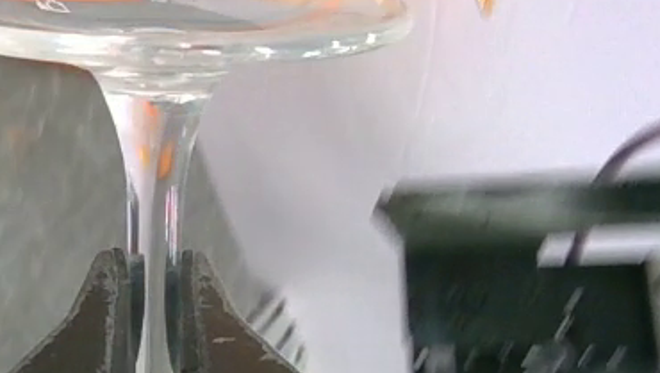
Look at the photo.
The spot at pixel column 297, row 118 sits 81cm from the camera.
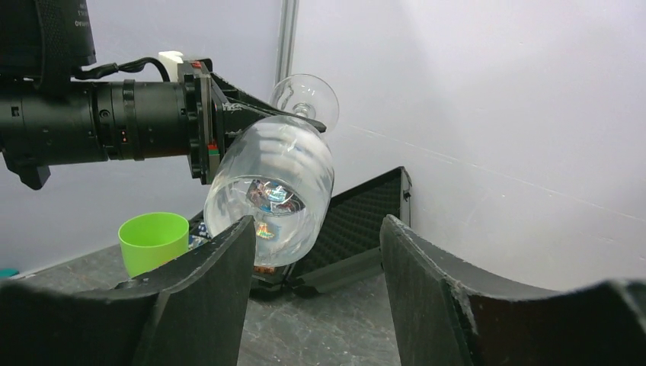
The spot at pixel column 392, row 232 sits 12cm from the camera.
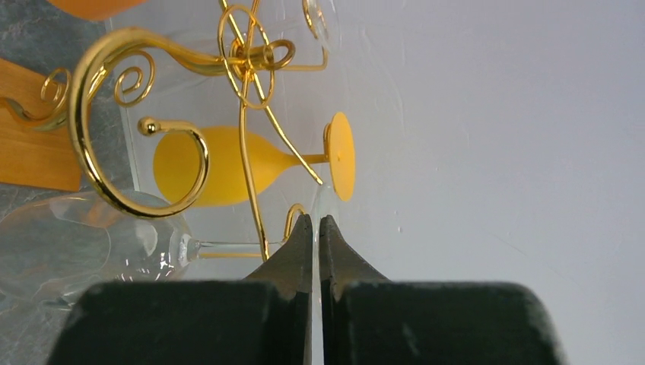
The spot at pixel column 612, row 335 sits 33cm from the camera.
